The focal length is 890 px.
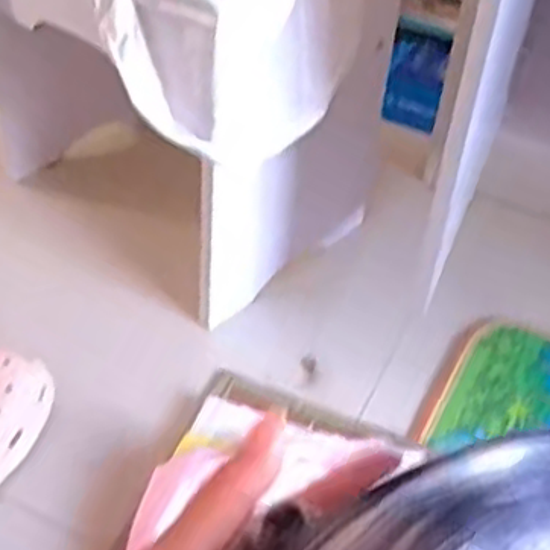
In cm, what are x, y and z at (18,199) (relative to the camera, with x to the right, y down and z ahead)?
(-30.8, -9.1, 108.4)

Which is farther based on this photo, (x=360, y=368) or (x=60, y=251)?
(x=60, y=251)

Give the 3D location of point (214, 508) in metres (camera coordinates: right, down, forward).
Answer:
(-0.018, 0.069, 0.264)

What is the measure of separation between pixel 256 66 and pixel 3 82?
15.12 inches

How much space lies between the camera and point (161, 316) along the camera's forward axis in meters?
0.958

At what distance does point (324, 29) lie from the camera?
2.491 ft

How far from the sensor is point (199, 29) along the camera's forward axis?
28.10 inches

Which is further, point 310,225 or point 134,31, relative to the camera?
point 310,225

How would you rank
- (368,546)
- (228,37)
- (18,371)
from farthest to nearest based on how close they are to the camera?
(18,371) → (228,37) → (368,546)

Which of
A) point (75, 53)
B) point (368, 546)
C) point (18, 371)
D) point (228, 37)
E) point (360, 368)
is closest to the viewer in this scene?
point (368, 546)

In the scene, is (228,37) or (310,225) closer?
(228,37)

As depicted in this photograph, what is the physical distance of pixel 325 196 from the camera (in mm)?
1007

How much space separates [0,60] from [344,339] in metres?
0.481

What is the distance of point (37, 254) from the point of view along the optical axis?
1.122m

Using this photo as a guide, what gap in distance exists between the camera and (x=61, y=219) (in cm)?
112.5

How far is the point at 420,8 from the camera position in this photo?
1273mm

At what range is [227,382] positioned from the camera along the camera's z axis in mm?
875

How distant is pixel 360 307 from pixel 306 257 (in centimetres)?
10.4

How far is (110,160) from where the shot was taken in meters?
1.125

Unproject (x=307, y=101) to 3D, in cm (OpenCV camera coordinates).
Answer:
(2.9, -15.4, 78.4)

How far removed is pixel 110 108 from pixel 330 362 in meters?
0.432

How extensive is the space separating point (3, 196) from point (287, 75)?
0.463 metres

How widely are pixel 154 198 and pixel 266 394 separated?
0.401m
